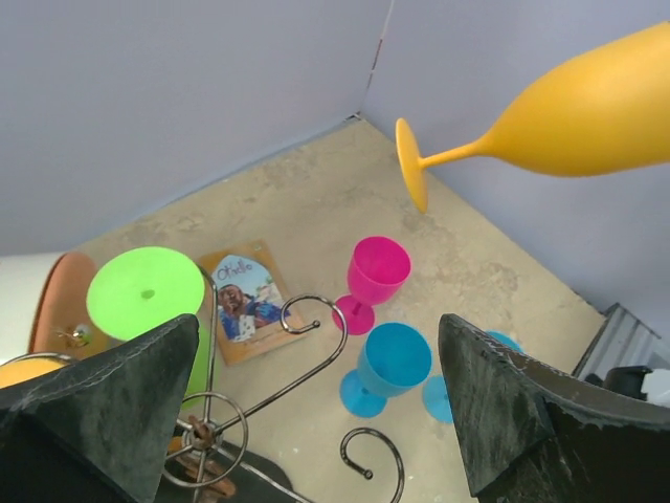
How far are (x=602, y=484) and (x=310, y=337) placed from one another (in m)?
0.606

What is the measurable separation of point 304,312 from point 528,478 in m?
0.605

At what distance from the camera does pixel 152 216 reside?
2.366 feet

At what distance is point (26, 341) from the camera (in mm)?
322

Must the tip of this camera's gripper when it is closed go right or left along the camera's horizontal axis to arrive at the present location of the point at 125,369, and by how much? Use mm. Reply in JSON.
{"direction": "left", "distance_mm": 43}

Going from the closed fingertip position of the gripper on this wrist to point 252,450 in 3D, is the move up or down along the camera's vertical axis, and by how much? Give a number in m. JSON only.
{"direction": "down", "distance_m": 0.236}

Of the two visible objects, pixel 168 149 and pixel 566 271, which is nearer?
pixel 168 149

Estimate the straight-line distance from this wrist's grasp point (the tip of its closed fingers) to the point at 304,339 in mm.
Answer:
514

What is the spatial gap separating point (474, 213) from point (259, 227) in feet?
1.570

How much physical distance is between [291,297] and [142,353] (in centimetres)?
58.4

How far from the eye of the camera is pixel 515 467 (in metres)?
0.086

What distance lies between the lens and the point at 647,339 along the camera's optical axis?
795 millimetres

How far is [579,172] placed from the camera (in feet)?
0.862

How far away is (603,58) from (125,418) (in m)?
0.296

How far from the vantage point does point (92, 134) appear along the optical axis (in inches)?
22.38

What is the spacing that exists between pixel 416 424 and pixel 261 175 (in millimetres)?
549

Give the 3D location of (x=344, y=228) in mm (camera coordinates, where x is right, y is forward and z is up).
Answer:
(9, 801, 51)

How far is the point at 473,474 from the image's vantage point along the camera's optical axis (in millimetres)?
111

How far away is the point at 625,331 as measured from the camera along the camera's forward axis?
0.794 m

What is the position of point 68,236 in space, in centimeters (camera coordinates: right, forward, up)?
(-43.6, 64.7, 3.0)

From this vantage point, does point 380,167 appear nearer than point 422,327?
No

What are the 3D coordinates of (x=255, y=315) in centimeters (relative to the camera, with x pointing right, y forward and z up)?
(-13.4, 64.5, -9.6)

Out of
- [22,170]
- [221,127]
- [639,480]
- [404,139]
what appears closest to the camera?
[639,480]

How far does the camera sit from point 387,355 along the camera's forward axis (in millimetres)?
550

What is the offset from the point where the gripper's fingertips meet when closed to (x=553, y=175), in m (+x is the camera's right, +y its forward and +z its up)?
(0.153, 0.128, 0.079)

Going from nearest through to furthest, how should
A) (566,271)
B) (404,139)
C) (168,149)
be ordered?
(404,139) < (168,149) < (566,271)
